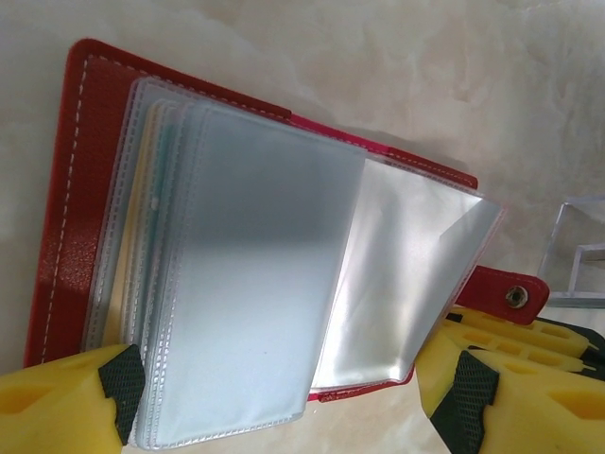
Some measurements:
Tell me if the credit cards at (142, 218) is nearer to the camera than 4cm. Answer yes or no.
No.
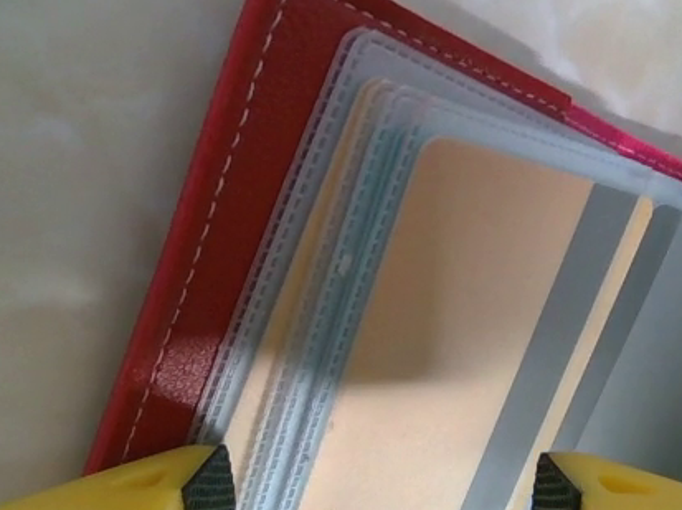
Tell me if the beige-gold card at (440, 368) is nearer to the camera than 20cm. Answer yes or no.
Yes.
